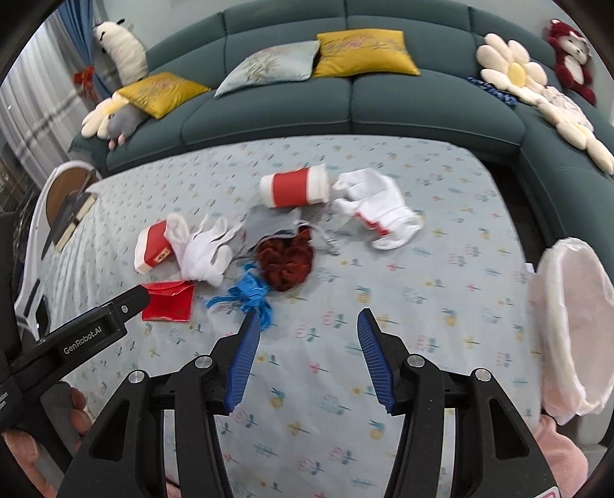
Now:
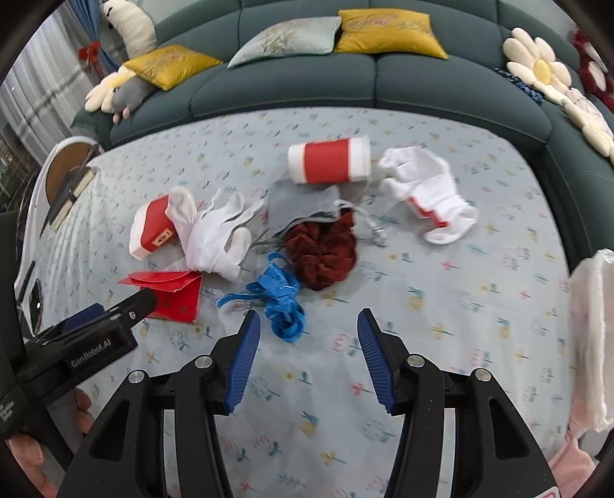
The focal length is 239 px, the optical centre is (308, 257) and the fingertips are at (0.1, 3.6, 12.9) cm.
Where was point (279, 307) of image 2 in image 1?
[250, 302]
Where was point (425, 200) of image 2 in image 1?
[371, 214]
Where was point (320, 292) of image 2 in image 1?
[285, 293]
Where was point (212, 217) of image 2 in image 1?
[201, 237]
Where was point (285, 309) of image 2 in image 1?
[254, 304]
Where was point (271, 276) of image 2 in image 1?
[246, 281]
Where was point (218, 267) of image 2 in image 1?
[206, 276]
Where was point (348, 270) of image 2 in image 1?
[305, 274]
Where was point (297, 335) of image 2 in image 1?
[266, 326]
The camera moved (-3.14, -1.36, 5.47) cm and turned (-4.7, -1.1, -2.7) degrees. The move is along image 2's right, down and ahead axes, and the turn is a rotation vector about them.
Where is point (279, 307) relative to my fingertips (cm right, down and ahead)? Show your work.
Same point in image 1: (250, 302)
Lens distortion: small
Corrected for the turn = (250, 302) rotated by (4.7, 1.1, 2.7) degrees = (254, 279)
Disparity in y = 279 - 307 = -28 px
Pixels from centre = 279 - 257 = 22 px
Depth = (focal length * move down - pixels from centre * move ahead) / disparity = (239 * (-1.36) - 22 * 5.47) / (-28) = (-325.04 - 120.34) / (-28) = -445.38 / (-28) = 15.9 cm
Right of the camera = (x - centre x) * depth / focal length = (279 - 308) * 15.9 / 239 = -1.9 cm
Down from the camera = (y - centre y) * depth / focal length = (307 - 257) * 15.9 / 239 = 3.3 cm
From the fingertips = (right, down, depth) - fingertips = (-1.9, 3.3, 15.9) - (0.1, 3.6, 12.9) = (-2.0, -0.3, 3.0) cm
Would the fingertips close on that exact spot? no
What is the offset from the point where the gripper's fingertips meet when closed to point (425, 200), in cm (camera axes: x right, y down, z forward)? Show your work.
Same point in image 1: (371, 214)
Lens distortion: too large to triangulate
Depth by eye ~ 19.9 cm
Right of the camera ~ 10.9 cm
Down from the camera ~ -5.4 cm
From the fingertips = (right, down, depth) - fingertips = (10.9, -5.4, 19.9) - (0.1, 3.6, 12.9) = (10.8, -9.0, 7.0) cm
Would the fingertips close on that exact spot? no
